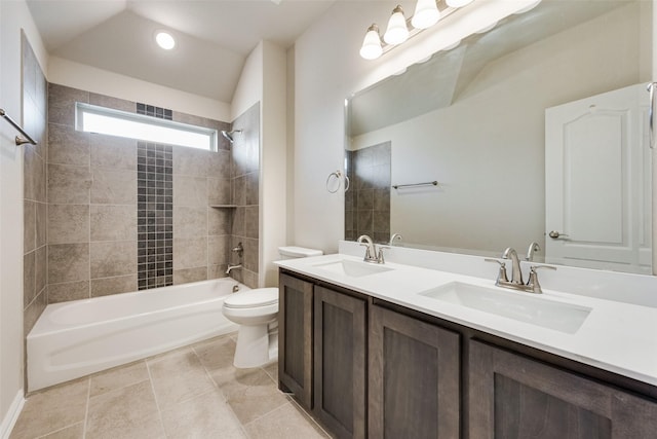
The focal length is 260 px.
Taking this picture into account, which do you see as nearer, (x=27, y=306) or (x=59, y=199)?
(x=27, y=306)

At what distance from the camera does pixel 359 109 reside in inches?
76.7

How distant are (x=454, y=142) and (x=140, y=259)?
9.97 feet

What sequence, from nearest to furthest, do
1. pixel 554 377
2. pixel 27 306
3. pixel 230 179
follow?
pixel 554 377 → pixel 27 306 → pixel 230 179

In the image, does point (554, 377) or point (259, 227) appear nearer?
point (554, 377)

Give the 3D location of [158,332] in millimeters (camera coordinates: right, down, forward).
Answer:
(-1394, 927, 2143)

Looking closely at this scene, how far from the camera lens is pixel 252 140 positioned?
2.73 m

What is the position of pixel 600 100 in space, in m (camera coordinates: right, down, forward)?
(1.03, -0.45, 0.99)

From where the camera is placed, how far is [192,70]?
2750 mm

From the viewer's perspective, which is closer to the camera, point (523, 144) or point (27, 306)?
point (523, 144)

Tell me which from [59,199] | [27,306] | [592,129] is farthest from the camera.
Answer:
[59,199]

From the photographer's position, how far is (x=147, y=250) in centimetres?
273

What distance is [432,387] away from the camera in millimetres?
868

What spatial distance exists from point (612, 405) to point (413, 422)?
1.87 feet

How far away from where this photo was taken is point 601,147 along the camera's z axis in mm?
990

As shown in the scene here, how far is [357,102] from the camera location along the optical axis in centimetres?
196

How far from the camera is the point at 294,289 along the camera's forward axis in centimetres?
152

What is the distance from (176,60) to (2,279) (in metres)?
2.29

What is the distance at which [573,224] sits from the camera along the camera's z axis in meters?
1.05

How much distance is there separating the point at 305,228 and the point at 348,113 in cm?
106

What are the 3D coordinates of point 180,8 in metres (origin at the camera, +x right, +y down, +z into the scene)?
(-1.25, -1.77, 2.20)

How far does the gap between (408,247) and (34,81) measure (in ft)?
9.43

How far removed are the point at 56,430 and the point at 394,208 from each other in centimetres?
225
